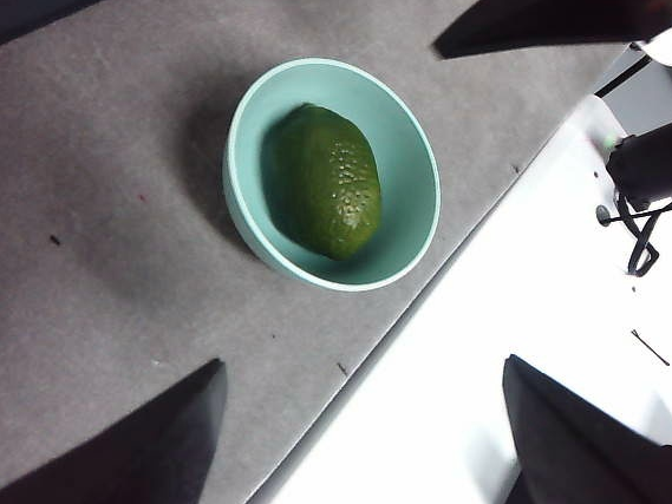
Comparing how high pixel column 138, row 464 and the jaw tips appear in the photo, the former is lower.
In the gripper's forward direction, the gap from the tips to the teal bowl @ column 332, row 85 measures 0.199 meters.
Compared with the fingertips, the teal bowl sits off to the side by 0.020 meters to the left.
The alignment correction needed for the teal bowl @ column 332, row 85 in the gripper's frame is 0.020 meters to the left and 0.049 meters up.
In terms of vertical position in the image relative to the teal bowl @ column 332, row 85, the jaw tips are further down.
